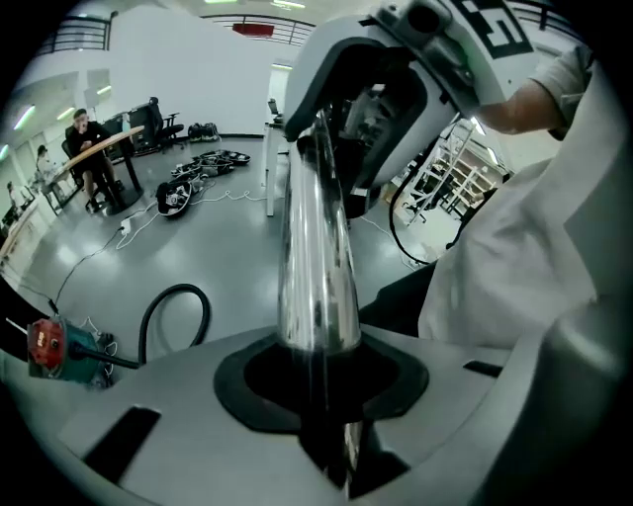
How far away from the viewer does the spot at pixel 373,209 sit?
1936 mm from the camera.
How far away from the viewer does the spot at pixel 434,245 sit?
2377 mm from the camera.
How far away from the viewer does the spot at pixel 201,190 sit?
1380 mm from the camera.
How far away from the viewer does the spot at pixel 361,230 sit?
1536 mm from the camera.
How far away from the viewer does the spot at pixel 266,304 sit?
842 mm from the camera.
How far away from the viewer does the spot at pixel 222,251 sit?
992 mm from the camera.
